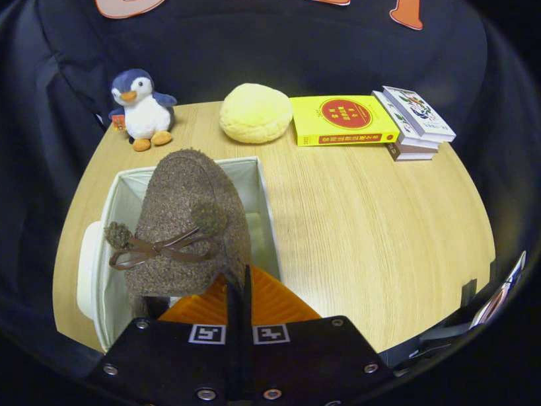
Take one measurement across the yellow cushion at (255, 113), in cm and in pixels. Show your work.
Actual size: about 15.8 cm
Opposite edges: (219, 113), (292, 113)
Size in pixels = 292 - 219 = 73 px
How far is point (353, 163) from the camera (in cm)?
45.4
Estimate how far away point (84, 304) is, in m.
0.244
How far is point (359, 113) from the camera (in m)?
0.474
